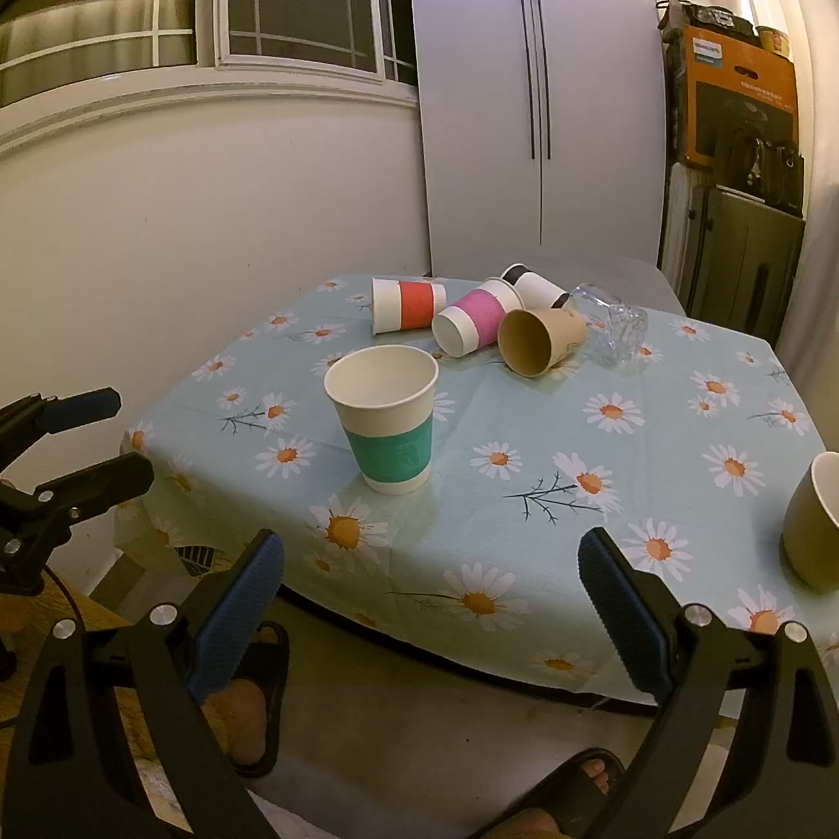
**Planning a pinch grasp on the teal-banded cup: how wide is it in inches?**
about 2.4 in

